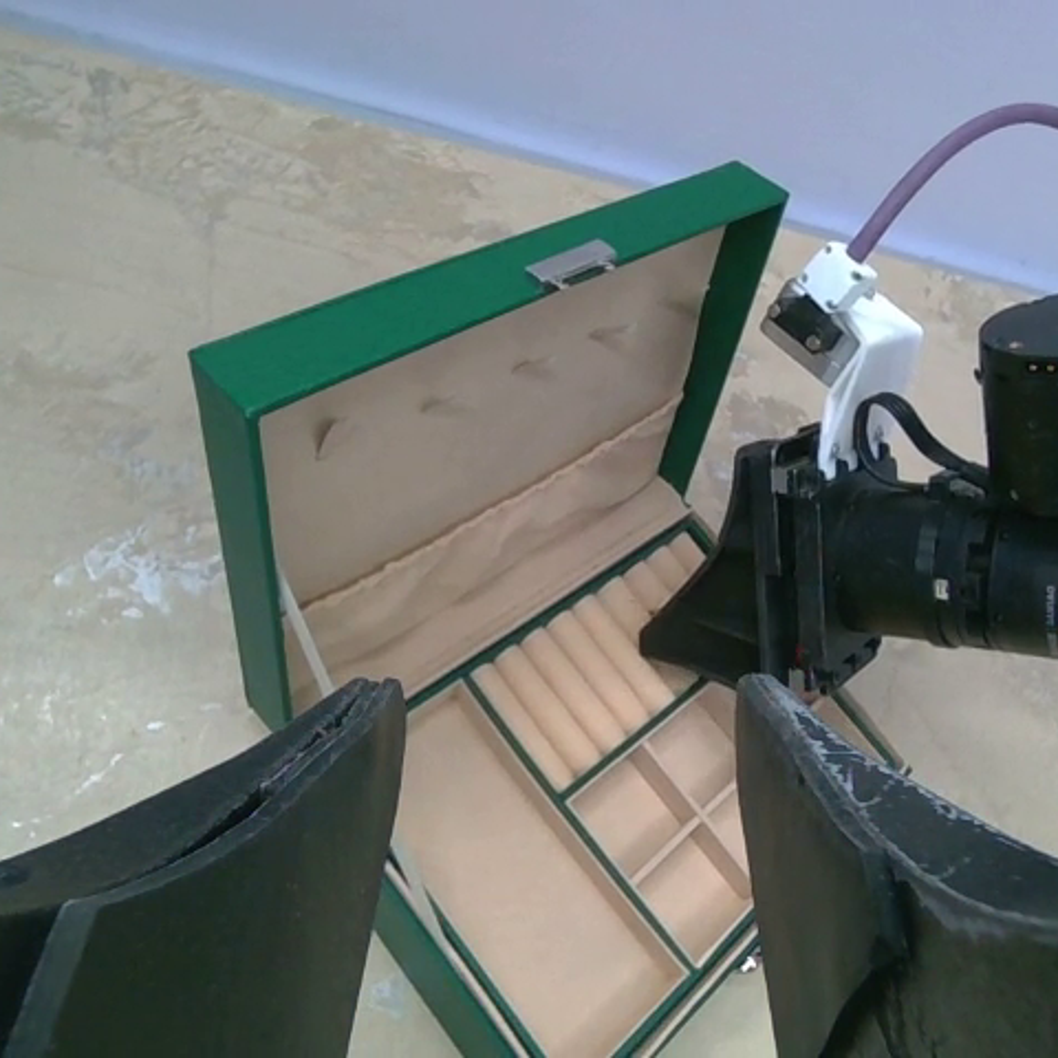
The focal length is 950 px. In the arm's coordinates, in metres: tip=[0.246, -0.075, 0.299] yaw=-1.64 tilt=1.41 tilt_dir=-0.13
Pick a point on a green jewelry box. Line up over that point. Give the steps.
Green jewelry box: pixel (455, 424)
Spot straight below the gripper: (342, 966)
Gap right in the picture ≈ -0.004 m
Gap up in the picture ≈ 0.151 m
Picture right, in the arm's axes = (cos(yaw), sin(yaw)) = (cos(-1.64), sin(-1.64)) = (-0.069, -0.998)
Picture up, in the arm's axes = (-sin(yaw), cos(yaw)) = (0.998, -0.069)
Move = gap right · picture right + gap up · picture up = -0.004 · (-0.069, -0.998) + 0.151 · (0.998, -0.069) = (0.151, -0.006) m
New position = tip + move = (0.246, -0.075) + (0.151, -0.006) = (0.397, -0.081) m
Distance to move = √(0.151² + (-0.006)²) = 0.151 m
Lined up before moving (within 0.02 m)? 0.151 ≥ 0.02, so no
